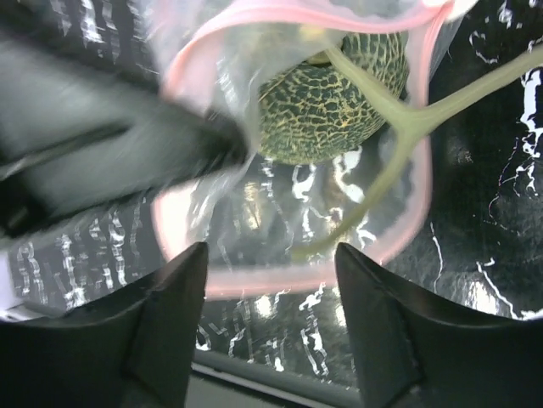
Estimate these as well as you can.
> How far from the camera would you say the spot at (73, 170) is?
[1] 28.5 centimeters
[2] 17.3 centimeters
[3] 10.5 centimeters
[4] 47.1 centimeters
3
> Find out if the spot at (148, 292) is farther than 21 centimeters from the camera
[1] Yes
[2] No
2
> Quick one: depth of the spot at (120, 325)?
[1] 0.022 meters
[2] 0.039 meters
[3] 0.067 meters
3
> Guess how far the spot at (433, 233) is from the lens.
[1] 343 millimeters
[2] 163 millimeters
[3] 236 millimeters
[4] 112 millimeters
3
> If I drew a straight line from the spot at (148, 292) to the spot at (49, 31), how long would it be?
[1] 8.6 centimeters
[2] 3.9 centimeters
1
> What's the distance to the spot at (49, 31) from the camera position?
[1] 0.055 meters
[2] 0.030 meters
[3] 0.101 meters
3
